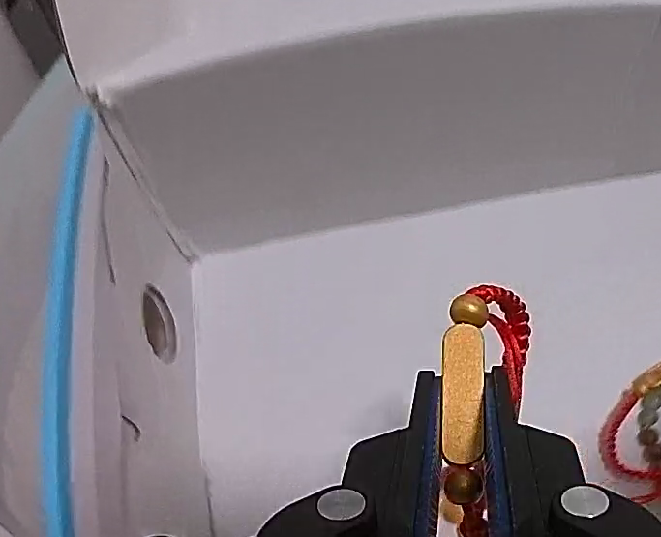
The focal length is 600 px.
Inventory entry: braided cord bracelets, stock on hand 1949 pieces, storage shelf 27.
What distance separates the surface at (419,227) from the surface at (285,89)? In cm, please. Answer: 11.1 centimetres
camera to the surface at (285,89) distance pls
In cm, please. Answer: 22.8 centimetres
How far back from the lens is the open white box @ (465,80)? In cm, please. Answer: 23.4 centimetres
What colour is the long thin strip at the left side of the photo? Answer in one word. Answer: Blue
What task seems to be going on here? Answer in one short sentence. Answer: A gripper is picking up a bracelet.
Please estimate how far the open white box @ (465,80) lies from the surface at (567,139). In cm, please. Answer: 7.2 centimetres
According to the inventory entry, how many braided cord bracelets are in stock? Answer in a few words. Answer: 1949 pieces
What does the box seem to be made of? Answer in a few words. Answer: Cardboard or stiff paper
